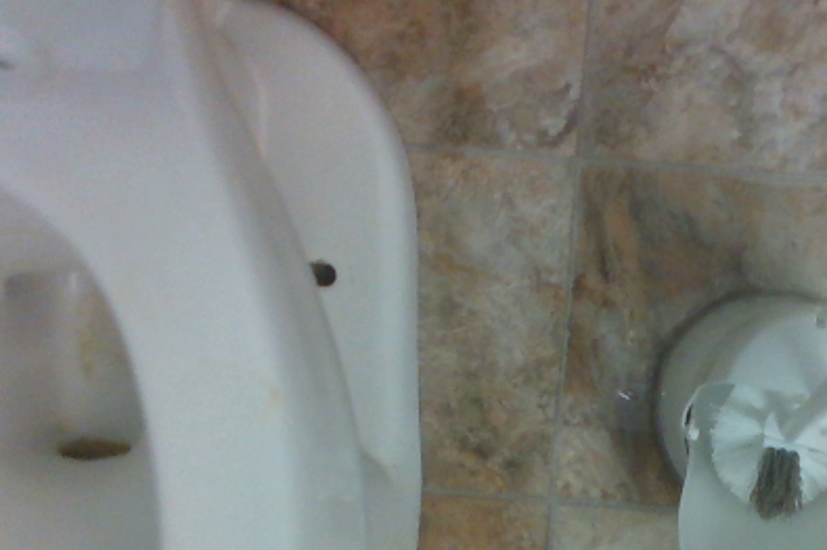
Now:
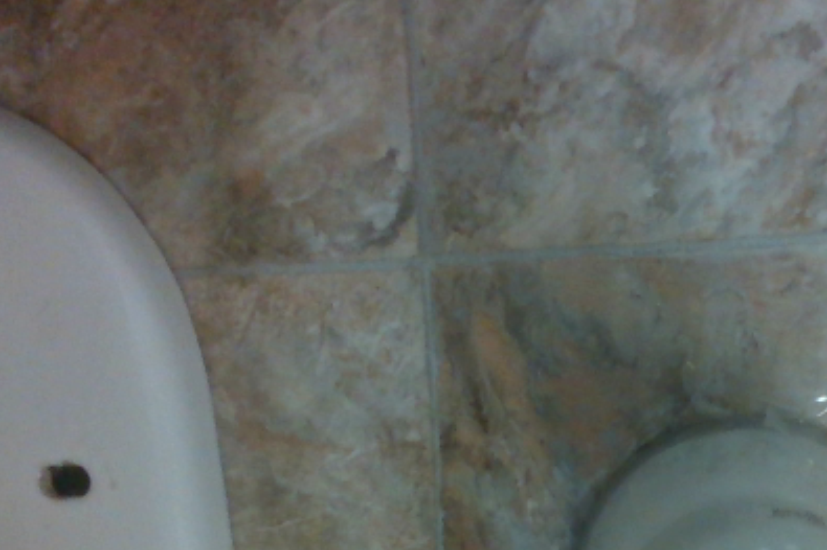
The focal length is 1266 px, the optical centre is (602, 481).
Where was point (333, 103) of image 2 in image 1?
[533, 49]
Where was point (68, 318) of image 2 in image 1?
[335, 164]
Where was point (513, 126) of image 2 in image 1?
[651, 80]
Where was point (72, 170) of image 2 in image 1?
[349, 66]
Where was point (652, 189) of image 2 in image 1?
[737, 133]
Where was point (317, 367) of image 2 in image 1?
[495, 223]
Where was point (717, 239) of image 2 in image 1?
[776, 171]
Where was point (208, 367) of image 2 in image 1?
[418, 214]
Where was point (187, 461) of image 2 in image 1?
[401, 273]
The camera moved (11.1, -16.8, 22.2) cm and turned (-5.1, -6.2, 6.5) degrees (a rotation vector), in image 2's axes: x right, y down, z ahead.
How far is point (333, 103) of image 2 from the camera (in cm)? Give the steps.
Match in image 1: (533, 49)
Lens distortion: small
Without the rotation = (533, 49) rotated by (5.1, 6.2, -6.5) degrees = (613, -77)
Parallax in x = 613 - 333 = 280 px
Pixels from centre = 613 - 602 = 11 px
Depth = (focal length * move right - pixels from centre * move ahead) / parallax = (1266 * 11.1 - 11 * 22.2) / 280 = (14052.6 - 244.2) / 280 = 13808.4 / 280 = 49.3 cm
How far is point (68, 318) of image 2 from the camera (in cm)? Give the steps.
Match in image 1: (335, 164)
Lens distortion: small
Without the rotation = (335, 164) rotated by (5.1, 6.2, -6.5) degrees = (430, 74)
Parallax in x = 430 - 68 = 362 px
Pixels from centre = 430 - 602 = -172 px
Depth = (focal length * move right - pixels from centre * move ahead) / parallax = (1266 * 11.1 - (-172) * 22.2) / 362 = (14052.6 - (-3818.4)) / 362 = 17871 / 362 = 49.4 cm
